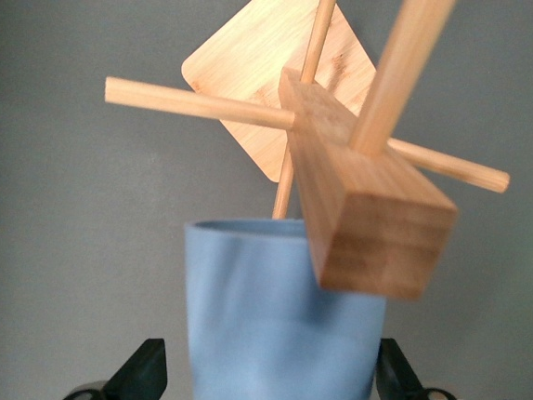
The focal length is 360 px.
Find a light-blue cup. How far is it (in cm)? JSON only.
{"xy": [283, 349], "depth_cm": 12.2}
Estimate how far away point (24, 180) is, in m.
0.416
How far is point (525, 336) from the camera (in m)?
0.563
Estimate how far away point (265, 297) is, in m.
0.119
